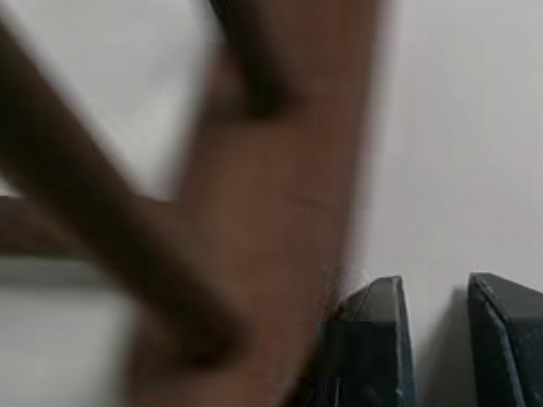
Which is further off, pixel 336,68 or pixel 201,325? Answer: Pixel 336,68
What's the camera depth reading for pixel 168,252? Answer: About 6.7 cm
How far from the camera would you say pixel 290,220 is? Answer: About 9.4 cm
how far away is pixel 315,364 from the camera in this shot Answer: About 7.9 cm
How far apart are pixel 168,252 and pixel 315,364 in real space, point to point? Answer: About 2.3 cm
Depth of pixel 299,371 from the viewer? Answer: About 8.1 cm
